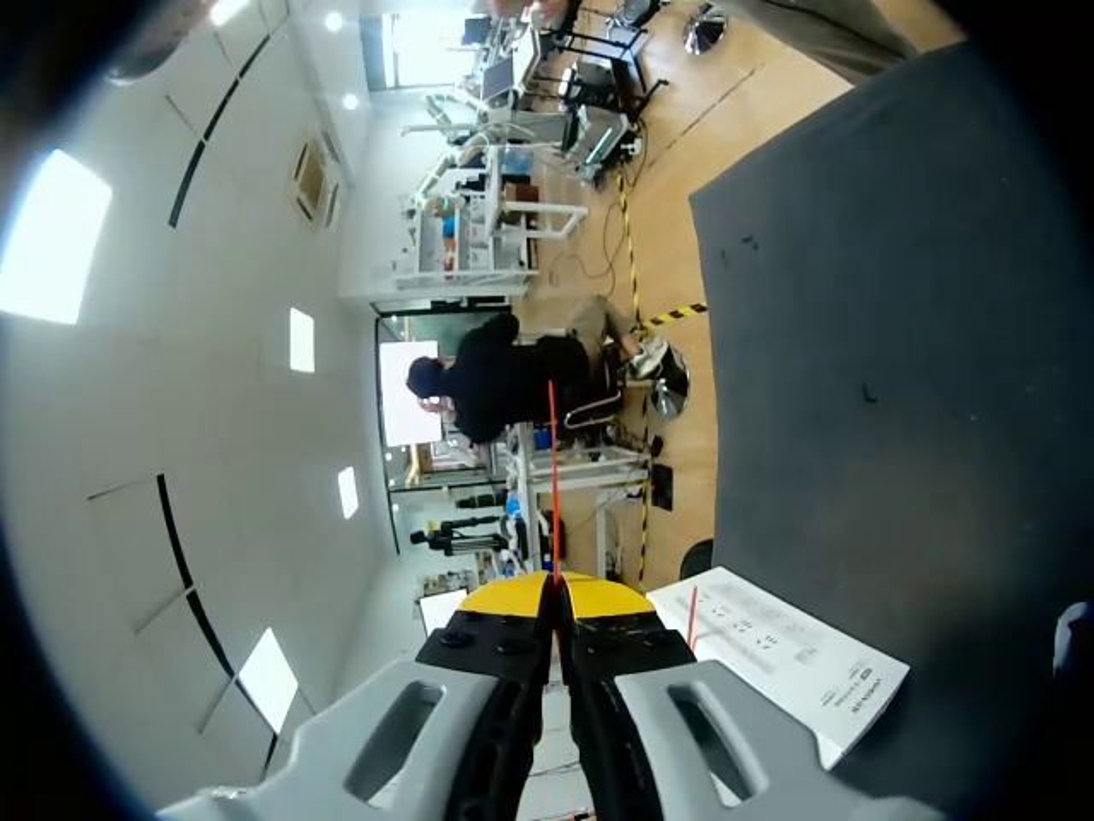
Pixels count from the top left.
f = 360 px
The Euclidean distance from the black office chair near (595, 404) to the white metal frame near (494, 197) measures 190 cm.
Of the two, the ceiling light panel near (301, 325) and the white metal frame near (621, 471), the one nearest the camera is the white metal frame.
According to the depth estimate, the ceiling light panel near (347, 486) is 412 cm from the camera.
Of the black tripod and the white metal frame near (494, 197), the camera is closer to the white metal frame.
